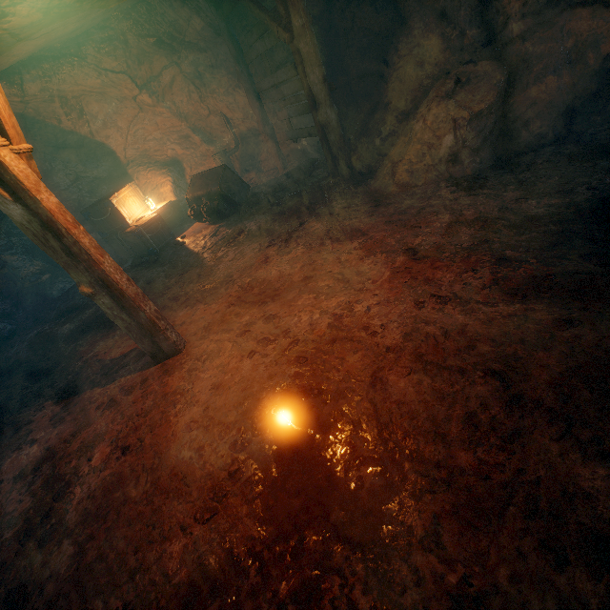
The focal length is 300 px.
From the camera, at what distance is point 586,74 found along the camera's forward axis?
187 inches

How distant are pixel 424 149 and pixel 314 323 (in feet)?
12.3

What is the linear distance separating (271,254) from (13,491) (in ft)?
15.4

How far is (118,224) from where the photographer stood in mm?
8859

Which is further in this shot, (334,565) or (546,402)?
(546,402)

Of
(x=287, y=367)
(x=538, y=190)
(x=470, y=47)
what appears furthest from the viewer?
(x=470, y=47)

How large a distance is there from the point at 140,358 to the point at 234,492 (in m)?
3.11

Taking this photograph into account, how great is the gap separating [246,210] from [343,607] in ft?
26.6

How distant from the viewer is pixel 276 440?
2.66 meters

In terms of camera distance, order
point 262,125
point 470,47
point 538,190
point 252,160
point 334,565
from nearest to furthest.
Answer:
point 334,565
point 538,190
point 470,47
point 262,125
point 252,160

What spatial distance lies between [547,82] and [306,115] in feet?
22.7

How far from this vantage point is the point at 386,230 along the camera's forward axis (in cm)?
479

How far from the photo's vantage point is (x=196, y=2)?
314 inches

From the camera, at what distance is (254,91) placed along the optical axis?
877 centimetres

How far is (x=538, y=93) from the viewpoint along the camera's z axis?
4648 mm

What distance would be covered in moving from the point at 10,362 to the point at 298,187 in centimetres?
785

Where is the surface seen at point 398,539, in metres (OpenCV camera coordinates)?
(0.57, 1.43, 1.86)

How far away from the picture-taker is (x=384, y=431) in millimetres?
2400

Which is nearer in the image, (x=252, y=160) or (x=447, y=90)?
(x=447, y=90)

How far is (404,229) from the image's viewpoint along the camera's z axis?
4.58 meters

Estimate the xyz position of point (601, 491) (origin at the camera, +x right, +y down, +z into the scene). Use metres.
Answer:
(1.62, 1.02, 1.67)

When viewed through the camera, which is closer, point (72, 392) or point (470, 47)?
point (72, 392)

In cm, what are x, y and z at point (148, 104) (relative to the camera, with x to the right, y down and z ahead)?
(-512, -655, 995)
